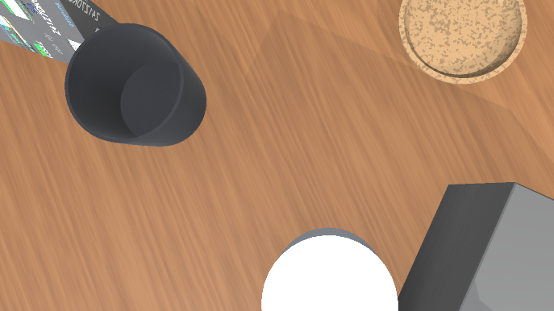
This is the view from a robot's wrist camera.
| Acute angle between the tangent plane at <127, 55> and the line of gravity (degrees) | 4 |
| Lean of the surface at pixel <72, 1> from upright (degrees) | 0 |
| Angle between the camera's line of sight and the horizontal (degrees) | 82 |
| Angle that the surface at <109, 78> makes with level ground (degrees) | 86 |
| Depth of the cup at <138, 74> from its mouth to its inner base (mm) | 42 |
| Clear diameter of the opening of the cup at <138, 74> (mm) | 50 |
